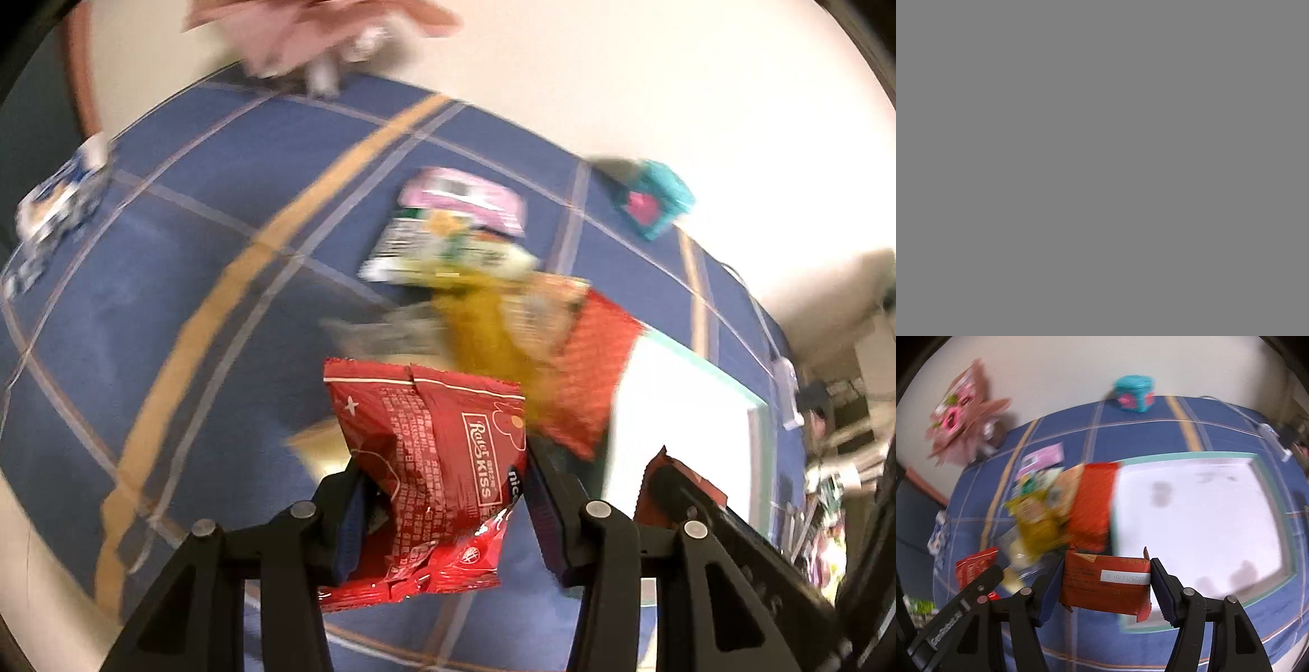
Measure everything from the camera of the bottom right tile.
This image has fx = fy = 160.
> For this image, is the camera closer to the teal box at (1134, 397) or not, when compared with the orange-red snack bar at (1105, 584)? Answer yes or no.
No
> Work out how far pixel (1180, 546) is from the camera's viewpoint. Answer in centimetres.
That's 18.8 cm.
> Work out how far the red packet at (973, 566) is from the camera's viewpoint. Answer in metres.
Depth: 0.114 m.
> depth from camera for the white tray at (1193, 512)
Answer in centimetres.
The depth is 20.1 cm.
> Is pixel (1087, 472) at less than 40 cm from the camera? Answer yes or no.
Yes
